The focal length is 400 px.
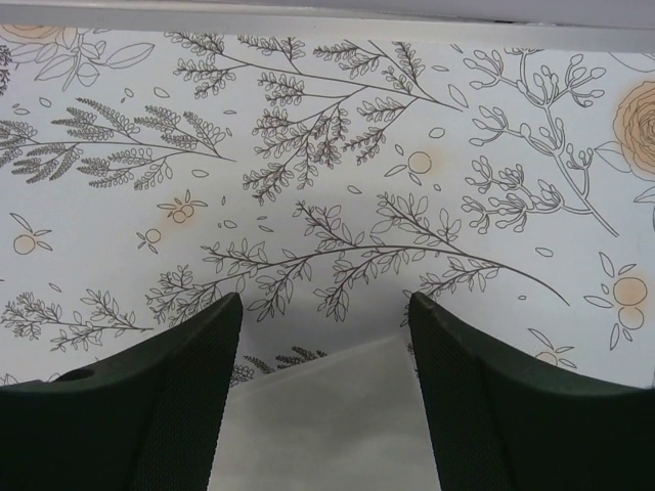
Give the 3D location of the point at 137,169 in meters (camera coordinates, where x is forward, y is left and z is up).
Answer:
(0.159, 0.076, 0.032)

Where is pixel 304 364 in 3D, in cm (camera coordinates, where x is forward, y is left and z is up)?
(15.3, 0.9, -4.4)

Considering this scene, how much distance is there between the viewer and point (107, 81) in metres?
0.161

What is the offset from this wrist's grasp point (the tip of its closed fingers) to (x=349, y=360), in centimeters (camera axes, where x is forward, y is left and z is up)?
(0.4, -1.0, -2.3)

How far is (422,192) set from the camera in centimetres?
15.6

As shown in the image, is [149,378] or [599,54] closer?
[149,378]

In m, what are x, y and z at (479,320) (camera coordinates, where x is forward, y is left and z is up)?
(0.153, -0.058, -0.027)

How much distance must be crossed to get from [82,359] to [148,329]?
0.029m

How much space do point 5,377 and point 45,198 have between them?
0.235 ft

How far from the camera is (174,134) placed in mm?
159

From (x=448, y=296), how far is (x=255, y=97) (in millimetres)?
109

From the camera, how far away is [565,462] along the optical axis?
0.056 metres

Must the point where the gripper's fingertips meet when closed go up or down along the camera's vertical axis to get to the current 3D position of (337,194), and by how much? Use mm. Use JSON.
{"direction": "up", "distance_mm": 41}

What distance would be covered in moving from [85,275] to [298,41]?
0.126 m

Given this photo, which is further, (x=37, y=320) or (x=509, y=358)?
(x=37, y=320)

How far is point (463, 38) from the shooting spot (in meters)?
0.160

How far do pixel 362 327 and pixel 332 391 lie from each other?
0.088 feet

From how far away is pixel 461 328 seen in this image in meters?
0.105

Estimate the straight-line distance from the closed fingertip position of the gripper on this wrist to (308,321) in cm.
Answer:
1.1

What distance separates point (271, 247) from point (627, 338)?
0.141 meters

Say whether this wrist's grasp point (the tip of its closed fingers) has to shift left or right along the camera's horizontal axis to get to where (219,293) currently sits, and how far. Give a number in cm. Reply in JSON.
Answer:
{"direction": "left", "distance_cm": 4.0}

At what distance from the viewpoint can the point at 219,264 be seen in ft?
0.512

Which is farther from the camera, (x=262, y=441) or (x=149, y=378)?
(x=262, y=441)

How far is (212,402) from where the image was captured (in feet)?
0.364

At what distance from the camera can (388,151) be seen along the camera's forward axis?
6.20 inches
